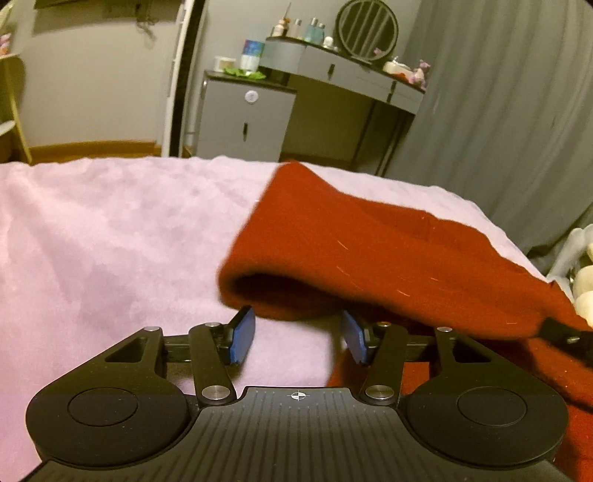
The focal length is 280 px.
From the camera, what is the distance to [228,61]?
1158mm

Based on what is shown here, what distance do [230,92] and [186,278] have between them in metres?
1.096

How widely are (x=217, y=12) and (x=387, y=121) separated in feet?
4.110

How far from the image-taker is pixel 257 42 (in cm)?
115.1

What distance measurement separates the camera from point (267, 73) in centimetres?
124.6

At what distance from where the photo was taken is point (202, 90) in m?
1.036

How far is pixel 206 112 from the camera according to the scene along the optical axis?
105.3 cm

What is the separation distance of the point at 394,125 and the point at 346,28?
2.306 ft

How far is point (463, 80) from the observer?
3.509 feet

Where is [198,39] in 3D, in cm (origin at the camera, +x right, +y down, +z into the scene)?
(-45.9, -94.3, 96.0)

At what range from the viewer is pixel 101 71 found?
3.348ft

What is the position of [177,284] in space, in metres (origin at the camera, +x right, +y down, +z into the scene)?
(-0.078, 0.026, 0.168)

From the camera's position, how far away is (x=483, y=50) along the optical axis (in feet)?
2.972

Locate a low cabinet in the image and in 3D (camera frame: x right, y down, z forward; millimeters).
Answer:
[244,118], at (-235, -555, 1124)

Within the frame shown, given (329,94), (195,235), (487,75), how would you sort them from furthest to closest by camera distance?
(329,94), (487,75), (195,235)

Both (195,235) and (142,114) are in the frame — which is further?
(142,114)

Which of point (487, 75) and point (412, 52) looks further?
point (412, 52)

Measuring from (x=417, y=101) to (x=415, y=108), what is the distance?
0.046 meters

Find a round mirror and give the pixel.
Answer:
(366, 33)
